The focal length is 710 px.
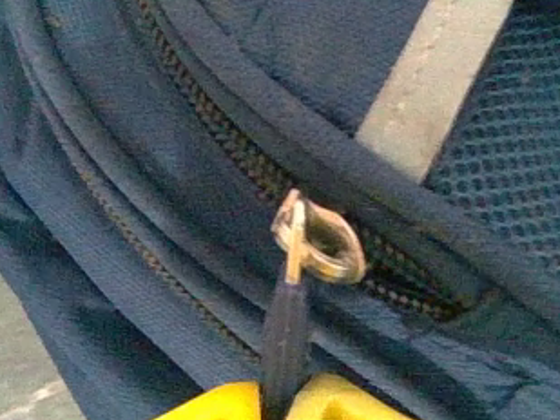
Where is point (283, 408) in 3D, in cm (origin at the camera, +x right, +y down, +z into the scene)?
(0.0, 2.3, 8.5)

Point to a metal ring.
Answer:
(321,245)

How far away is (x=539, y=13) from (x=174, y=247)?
0.225 ft

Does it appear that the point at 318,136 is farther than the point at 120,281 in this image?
No

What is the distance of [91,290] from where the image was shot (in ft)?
0.48

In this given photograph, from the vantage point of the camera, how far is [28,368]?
183 millimetres

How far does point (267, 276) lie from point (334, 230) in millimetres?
22

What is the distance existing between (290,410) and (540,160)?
0.169ft

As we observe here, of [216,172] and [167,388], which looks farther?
[167,388]

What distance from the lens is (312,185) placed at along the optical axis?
101 millimetres

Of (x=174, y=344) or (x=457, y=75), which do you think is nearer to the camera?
(x=457, y=75)

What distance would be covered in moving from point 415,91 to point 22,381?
0.431ft

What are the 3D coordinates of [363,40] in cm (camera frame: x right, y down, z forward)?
(1.2, -2.5, 10.3)

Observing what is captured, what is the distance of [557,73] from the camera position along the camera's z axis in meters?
0.11

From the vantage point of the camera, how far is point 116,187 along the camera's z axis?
11.6 centimetres

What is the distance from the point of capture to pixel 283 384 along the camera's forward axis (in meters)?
0.09

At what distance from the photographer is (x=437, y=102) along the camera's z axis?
0.329 feet

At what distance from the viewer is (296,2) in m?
0.10
